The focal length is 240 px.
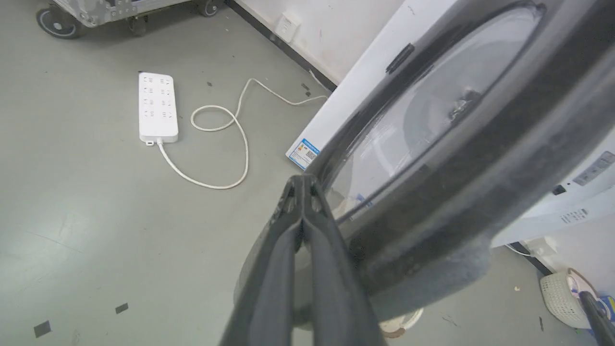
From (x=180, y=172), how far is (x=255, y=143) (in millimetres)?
251

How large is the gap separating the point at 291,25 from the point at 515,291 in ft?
5.287

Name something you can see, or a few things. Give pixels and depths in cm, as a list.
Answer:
- small blue label sticker (303, 152): 73.8 cm
- white power strip (157, 106): 66.6 cm

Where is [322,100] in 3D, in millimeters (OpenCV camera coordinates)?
(80, -317, 1109)

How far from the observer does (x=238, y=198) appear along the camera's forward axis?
66.4 centimetres

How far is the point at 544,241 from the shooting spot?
3.669ft

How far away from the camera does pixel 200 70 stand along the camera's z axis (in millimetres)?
854

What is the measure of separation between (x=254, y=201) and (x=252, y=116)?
1.095 feet

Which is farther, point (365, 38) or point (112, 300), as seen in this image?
point (365, 38)

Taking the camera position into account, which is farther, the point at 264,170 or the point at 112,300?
the point at 264,170

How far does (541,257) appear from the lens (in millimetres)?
1186

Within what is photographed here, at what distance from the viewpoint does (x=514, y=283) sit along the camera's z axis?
1075mm

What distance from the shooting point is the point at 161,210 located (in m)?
0.561

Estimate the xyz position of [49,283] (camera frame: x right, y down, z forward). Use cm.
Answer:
(-47.4, 21.6, 40.6)

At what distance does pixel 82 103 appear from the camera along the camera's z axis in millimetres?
598

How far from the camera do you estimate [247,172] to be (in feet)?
2.367

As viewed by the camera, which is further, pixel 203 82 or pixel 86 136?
pixel 203 82

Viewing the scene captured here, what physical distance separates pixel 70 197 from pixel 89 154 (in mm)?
113
